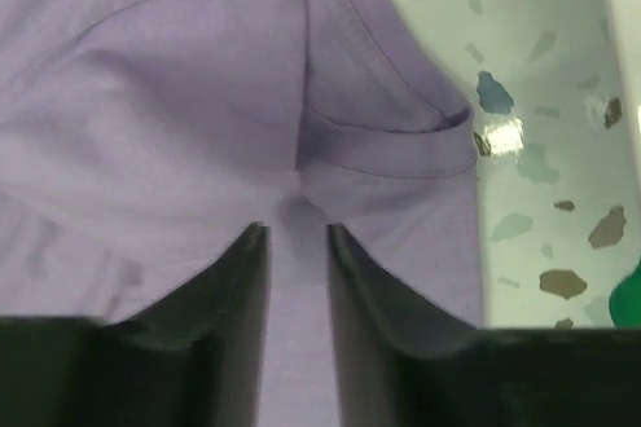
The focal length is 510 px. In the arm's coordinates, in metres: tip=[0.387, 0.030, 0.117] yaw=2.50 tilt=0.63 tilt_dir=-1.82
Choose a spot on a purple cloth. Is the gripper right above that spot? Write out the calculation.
Purple cloth: pixel (118, 80)
Going straight down, the gripper lands at: (355, 147)
Gap right in the image ≈ -0.105 m
Gap up in the image ≈ 0.032 m
Image right, in the arm's axes = (cos(yaw), sin(yaw)) = (cos(2.50), sin(2.50)) = (-0.801, 0.598)
Image up, in the arm's axes = (-sin(yaw), cos(yaw)) = (-0.598, -0.801)
Move = gap right × image right + gap up × image up = -0.105 × (-0.801, 0.598) + 0.032 × (-0.598, -0.801) = (0.065, -0.088) m
Target = tip + move = (0.387, 0.030) + (0.065, -0.088) = (0.452, -0.058) m
Length of the move = √(0.065² + (-0.088)²) = 0.109 m
Lined up (within 0.02 m)? 0.109 ≥ 0.02, so no
